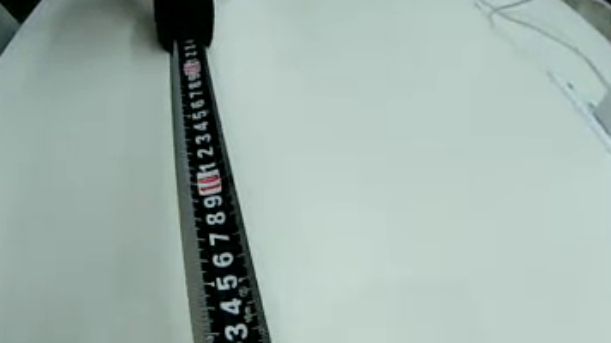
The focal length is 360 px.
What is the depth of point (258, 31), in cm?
26.2
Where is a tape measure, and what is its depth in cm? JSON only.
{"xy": [223, 294], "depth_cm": 13.7}
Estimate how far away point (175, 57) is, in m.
0.231
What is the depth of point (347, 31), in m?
0.270
